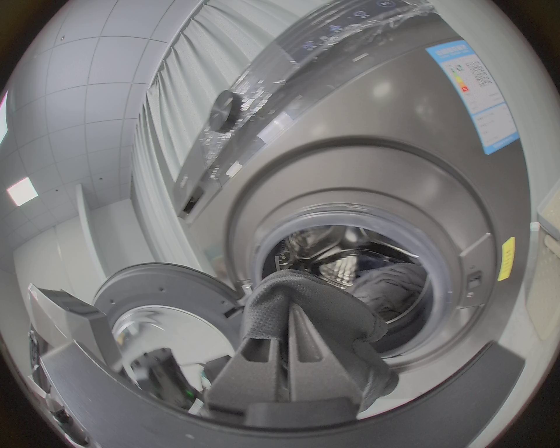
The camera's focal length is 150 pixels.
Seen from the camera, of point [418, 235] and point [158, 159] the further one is point [158, 159].
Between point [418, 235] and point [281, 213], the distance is 0.17 m.
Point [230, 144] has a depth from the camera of 0.19 m.
